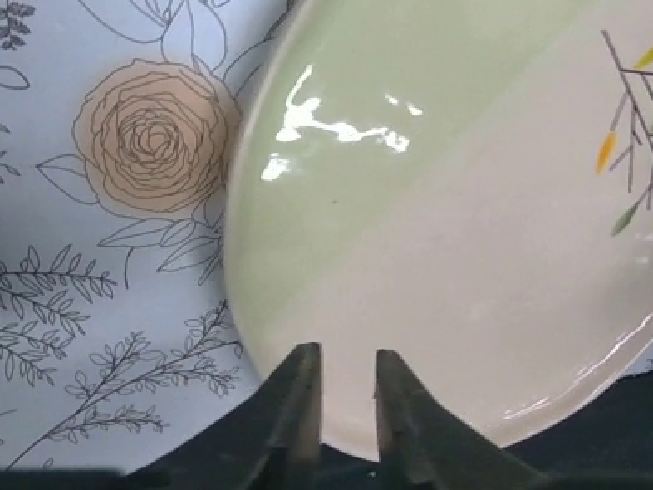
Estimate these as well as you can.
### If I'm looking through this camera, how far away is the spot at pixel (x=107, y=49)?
~6.0in

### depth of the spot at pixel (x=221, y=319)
~7.7in

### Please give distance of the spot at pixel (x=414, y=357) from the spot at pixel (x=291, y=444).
~5.7in

